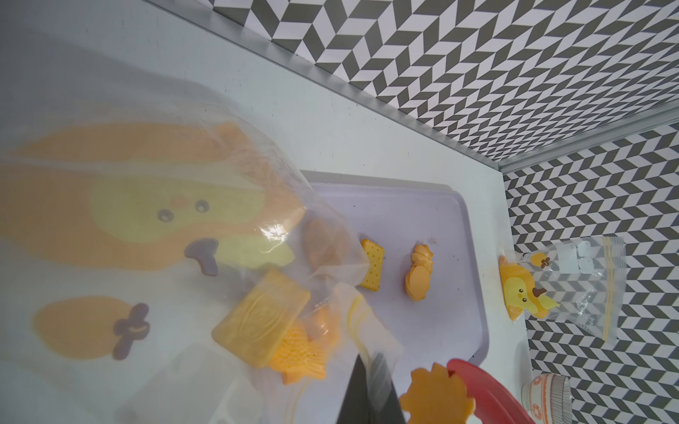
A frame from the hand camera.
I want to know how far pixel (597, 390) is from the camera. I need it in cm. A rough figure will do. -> Looks like 59 centimetres.
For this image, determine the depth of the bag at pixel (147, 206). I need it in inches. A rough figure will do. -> Around 6 inches.
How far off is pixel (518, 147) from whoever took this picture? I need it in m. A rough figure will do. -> It's 0.61 metres away.
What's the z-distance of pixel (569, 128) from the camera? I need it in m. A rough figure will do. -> Estimated at 0.54 metres.
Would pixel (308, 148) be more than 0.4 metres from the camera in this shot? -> no
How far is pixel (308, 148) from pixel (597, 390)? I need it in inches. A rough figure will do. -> I'd say 34 inches.
